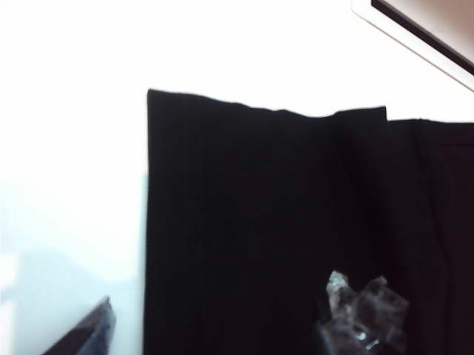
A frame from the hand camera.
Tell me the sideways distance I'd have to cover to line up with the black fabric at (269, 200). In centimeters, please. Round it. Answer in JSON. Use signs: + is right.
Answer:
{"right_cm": 2}
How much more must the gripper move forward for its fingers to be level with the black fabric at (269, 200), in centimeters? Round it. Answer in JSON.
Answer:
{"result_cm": 6}
